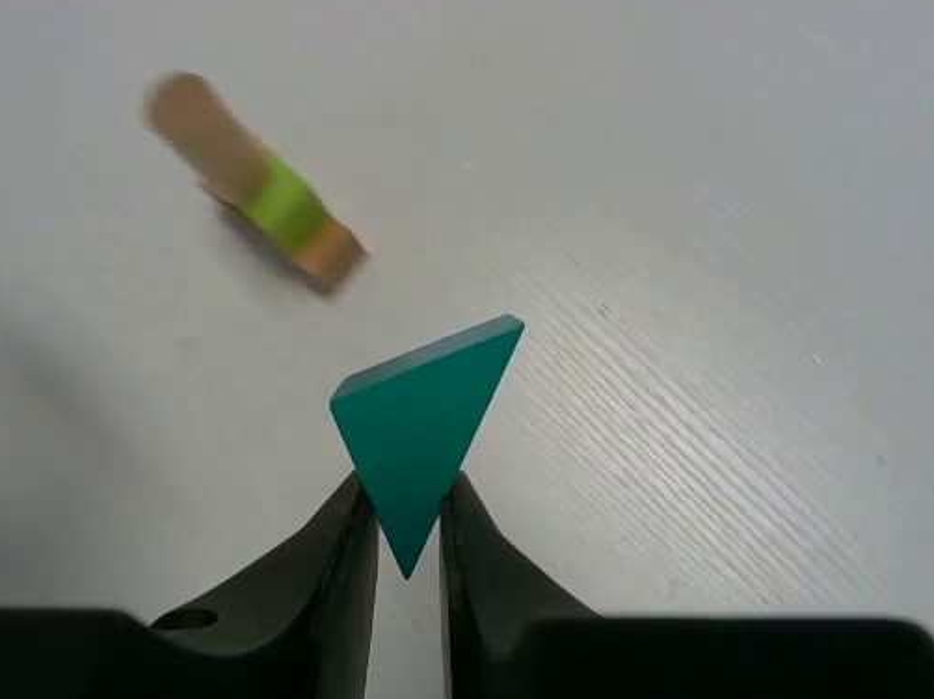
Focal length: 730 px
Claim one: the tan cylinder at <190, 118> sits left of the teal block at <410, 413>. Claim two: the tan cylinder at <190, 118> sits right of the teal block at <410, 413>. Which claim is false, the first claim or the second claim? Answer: The second claim
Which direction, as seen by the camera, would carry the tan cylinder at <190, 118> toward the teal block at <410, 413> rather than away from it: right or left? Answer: Right
